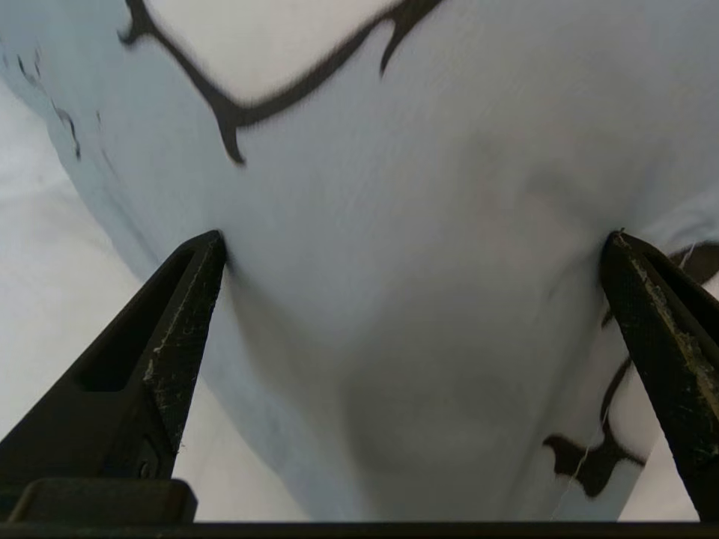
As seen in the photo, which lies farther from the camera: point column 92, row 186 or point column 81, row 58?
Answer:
Point column 92, row 186.
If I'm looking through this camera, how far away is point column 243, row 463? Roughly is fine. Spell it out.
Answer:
Eighteen centimetres.
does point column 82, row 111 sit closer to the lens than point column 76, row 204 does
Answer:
Yep.
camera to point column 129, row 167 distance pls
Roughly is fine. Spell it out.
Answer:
Fifteen centimetres.
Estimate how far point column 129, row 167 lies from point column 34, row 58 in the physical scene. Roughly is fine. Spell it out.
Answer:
Six centimetres.
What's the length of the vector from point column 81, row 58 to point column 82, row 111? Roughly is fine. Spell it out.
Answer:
Two centimetres.
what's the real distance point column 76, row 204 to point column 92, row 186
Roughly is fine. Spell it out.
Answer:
Seven centimetres.
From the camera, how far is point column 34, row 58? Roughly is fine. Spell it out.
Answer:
Sixteen centimetres.
